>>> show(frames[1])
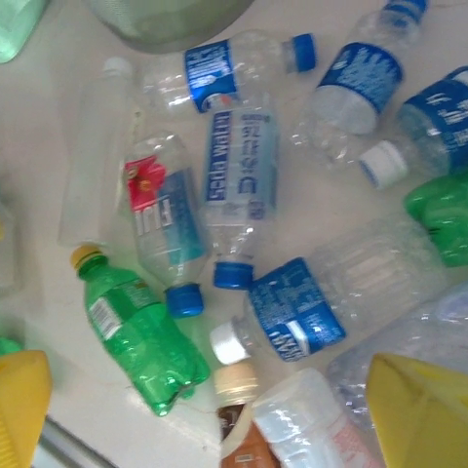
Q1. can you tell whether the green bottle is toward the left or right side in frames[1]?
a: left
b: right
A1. a

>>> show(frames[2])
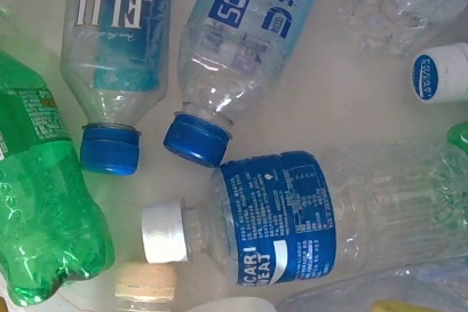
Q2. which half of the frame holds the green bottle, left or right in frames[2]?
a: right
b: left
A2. b

